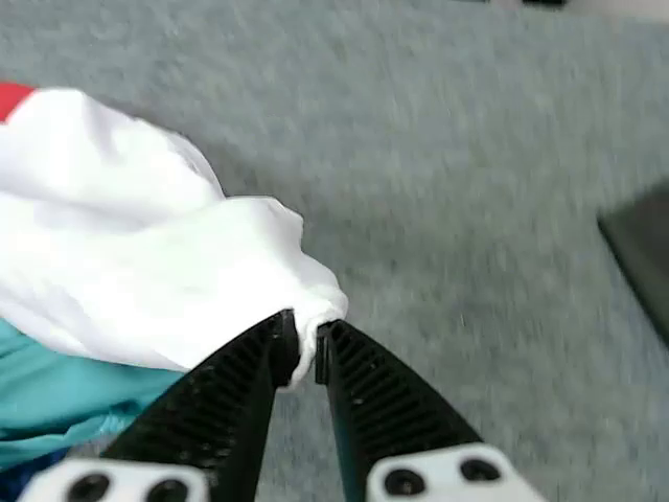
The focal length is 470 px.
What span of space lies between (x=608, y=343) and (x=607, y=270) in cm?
5.8

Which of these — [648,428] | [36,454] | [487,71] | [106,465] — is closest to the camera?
[106,465]

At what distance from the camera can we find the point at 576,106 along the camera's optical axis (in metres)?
0.43

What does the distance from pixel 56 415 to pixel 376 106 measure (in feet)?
1.09

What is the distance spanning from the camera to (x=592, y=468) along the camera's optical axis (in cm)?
32.8

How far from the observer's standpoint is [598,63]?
443 mm

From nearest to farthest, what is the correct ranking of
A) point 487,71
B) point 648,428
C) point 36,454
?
point 36,454, point 648,428, point 487,71

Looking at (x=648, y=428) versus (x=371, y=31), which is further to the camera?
(x=371, y=31)

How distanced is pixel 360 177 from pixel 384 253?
0.07 metres

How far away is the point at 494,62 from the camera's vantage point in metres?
0.44

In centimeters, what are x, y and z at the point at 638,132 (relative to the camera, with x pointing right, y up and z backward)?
(27.9, 10.0, -42.0)

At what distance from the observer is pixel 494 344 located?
0.35 metres

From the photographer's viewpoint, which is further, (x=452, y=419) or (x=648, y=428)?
(x=648, y=428)

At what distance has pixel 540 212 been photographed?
0.39 meters

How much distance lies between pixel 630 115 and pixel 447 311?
25.5 cm

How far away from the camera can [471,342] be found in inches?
13.87

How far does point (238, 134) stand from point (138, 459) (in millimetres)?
350

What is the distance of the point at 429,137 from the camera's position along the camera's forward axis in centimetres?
41.0

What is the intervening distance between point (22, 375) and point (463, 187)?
0.34m

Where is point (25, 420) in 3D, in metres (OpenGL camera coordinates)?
(-0.174, -0.103, -0.279)

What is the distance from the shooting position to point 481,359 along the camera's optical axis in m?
0.35

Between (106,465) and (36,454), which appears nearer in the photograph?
(106,465)

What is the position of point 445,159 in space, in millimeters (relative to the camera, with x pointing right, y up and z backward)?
(105, 73, -403)
